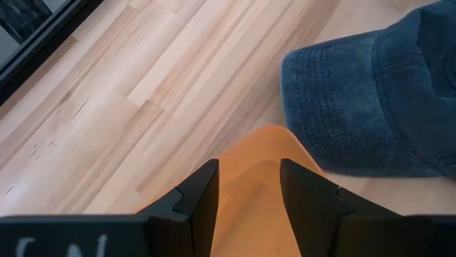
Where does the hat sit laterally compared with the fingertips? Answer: 100mm right
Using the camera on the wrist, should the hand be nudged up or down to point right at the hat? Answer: Up
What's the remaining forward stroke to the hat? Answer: 89mm
